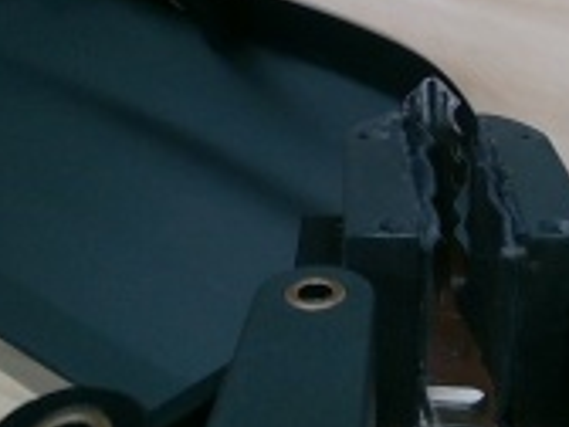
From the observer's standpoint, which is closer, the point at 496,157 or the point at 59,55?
the point at 496,157

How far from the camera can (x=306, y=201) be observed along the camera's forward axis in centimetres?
27.0

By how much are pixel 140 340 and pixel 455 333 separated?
0.578 feet

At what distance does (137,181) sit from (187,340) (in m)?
0.070

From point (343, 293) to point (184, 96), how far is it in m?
0.245

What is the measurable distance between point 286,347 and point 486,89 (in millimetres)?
237

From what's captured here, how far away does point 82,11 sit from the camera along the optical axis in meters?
0.344

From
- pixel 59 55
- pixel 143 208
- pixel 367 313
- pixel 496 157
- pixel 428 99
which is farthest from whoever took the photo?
pixel 59 55

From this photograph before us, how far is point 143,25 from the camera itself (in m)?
0.331

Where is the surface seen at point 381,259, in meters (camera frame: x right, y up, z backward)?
(0.010, -0.005, -0.078)

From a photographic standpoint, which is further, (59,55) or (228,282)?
(59,55)

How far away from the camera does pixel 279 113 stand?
0.292 meters

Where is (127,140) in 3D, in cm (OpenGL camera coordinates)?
(-6.1, 2.9, -30.0)

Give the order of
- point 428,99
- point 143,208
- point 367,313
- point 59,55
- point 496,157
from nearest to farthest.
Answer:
point 367,313
point 496,157
point 428,99
point 143,208
point 59,55

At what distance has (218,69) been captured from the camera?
1.016ft

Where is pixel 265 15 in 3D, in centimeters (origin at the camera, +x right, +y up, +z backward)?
(-0.7, 8.0, -29.4)

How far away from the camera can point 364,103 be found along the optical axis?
0.939ft

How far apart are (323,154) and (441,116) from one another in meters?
0.164

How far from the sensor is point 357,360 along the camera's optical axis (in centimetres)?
6.3

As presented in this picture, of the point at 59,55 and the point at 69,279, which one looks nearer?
the point at 69,279

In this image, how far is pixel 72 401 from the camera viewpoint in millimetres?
65

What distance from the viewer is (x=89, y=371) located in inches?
9.98

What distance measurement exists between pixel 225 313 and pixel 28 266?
7.7 centimetres
